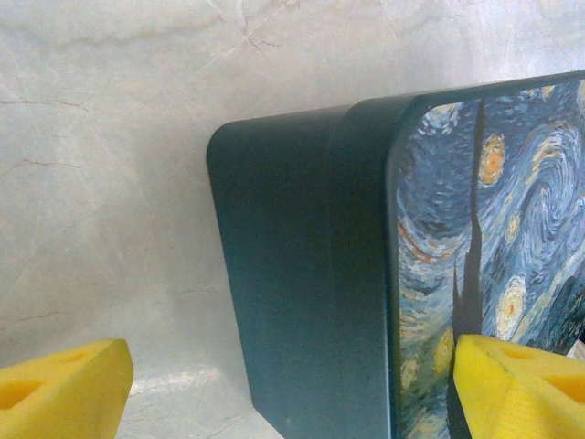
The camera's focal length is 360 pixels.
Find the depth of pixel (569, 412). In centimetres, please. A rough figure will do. 6 centimetres.
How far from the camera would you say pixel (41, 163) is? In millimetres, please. 92 millimetres.
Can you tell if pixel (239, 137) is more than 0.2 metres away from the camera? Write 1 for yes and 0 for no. 0
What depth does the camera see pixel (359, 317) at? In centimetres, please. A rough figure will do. 8 centimetres.
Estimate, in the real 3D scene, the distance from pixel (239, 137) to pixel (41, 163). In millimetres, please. 52 millimetres.
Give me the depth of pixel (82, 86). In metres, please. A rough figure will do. 0.10 metres.
